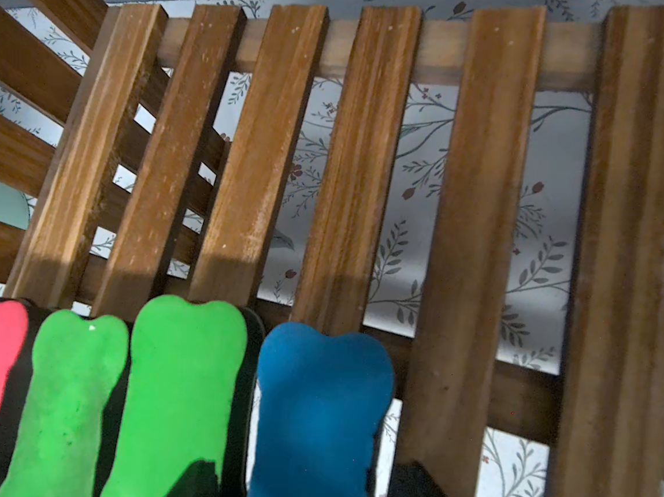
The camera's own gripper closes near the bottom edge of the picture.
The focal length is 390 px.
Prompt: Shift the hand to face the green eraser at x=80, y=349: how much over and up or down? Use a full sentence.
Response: To point right at the green eraser at x=80, y=349, I need to shift 7.5 cm to the left and 0.6 cm up.

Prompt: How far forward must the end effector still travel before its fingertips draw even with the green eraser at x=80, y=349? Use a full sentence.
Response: The forward distance from the fingertips along the approach axis to the green eraser at x=80, y=349 is 3.9 cm.

